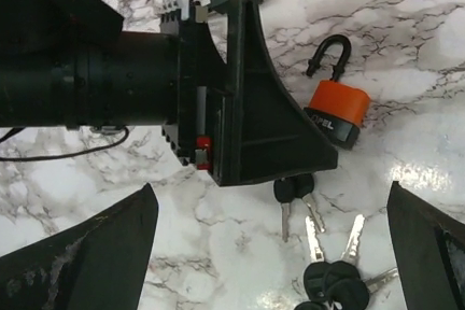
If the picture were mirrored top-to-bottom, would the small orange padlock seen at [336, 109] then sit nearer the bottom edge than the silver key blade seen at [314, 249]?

yes

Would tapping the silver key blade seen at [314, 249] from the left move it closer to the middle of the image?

no

